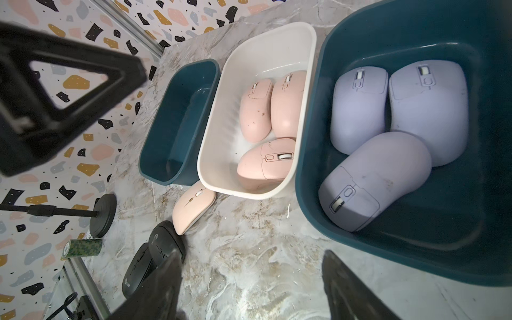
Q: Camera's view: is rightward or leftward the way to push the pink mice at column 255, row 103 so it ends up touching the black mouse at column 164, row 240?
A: leftward
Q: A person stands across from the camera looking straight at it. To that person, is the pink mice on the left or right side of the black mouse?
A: left
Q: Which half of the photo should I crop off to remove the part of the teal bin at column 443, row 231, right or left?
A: right
